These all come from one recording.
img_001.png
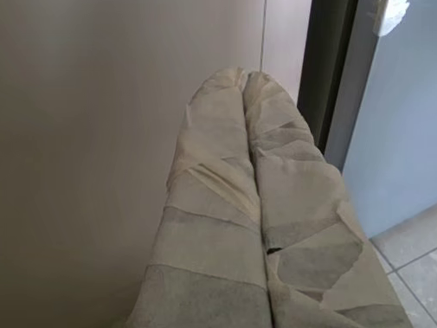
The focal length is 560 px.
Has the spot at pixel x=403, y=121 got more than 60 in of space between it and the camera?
no
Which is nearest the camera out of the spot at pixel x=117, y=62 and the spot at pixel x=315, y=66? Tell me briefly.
That's the spot at pixel x=117, y=62.
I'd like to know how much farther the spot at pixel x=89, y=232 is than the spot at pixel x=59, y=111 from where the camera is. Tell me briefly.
About 7.5 in further away.
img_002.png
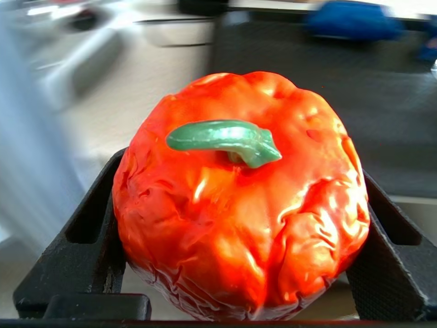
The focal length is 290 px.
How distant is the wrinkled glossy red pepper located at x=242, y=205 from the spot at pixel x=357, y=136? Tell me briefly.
They're about 10.8 in apart.
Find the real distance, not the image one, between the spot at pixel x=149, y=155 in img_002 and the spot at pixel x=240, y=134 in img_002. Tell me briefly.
Best guess: 1.0 in.
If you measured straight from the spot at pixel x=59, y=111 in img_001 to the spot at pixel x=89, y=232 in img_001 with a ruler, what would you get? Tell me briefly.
Best guess: 9.4 in.
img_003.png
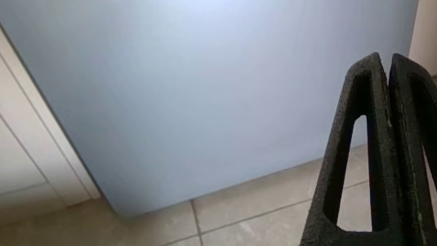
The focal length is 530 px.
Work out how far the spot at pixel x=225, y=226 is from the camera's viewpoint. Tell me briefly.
Maybe 43.6 in.
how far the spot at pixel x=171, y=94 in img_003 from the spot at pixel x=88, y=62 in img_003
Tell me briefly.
5.7 in
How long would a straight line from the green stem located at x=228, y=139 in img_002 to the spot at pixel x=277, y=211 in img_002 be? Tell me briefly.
Estimated: 0.8 in.
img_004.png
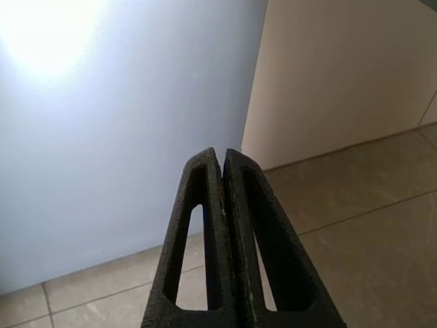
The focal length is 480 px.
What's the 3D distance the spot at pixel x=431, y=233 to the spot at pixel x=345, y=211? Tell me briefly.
I'd say 9.1 in.
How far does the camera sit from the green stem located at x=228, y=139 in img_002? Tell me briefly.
The depth is 2.6 in.
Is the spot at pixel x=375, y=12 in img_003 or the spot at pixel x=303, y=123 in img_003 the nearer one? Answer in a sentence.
The spot at pixel x=375, y=12 in img_003 is closer to the camera.
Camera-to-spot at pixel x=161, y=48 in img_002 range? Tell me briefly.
Roughly 14.8 in from the viewpoint.
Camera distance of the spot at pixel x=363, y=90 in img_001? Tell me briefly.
It's about 27.4 in away.
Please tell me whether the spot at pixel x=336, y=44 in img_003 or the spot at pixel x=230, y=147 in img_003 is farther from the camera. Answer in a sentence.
The spot at pixel x=230, y=147 in img_003 is the more distant one.
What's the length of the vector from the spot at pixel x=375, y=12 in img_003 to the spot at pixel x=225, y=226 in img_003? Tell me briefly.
My estimate is 20.8 in.
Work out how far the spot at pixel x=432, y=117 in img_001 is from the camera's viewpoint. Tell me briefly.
That's 33.3 in.
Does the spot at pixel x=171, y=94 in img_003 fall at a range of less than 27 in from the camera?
no
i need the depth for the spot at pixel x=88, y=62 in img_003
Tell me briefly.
31.8 in.
